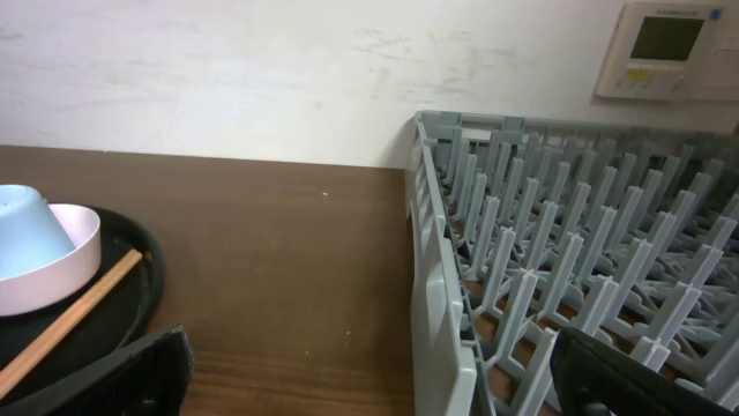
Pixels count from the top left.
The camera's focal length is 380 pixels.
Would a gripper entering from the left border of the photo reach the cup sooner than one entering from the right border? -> yes
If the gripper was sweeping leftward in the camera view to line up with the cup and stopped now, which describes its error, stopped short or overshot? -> stopped short
